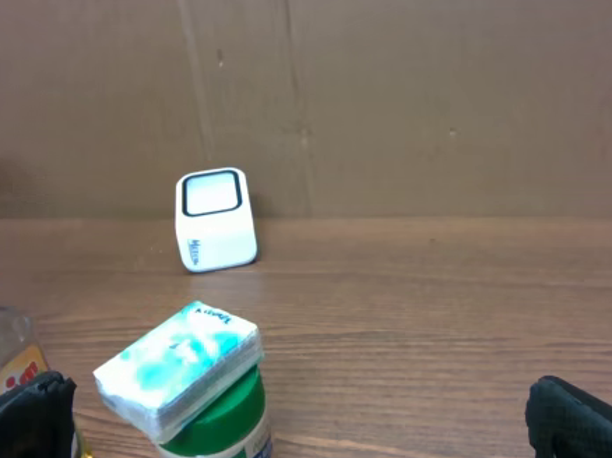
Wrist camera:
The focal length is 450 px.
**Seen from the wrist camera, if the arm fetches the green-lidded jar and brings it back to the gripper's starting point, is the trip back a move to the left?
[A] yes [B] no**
B

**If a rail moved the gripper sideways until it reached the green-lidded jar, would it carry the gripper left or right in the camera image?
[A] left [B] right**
A

